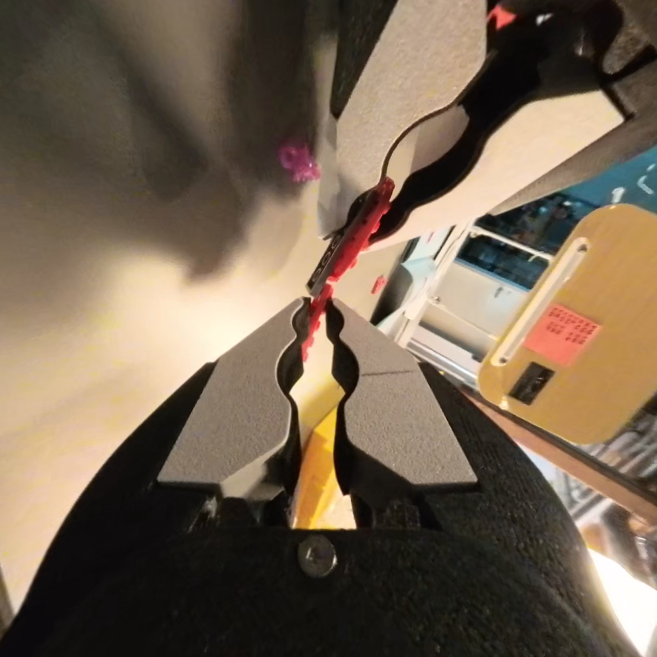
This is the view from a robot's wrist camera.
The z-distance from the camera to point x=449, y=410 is 8.1 cm.
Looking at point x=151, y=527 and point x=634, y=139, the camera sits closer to point x=151, y=527.
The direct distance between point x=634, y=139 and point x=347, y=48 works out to 7.8 cm.
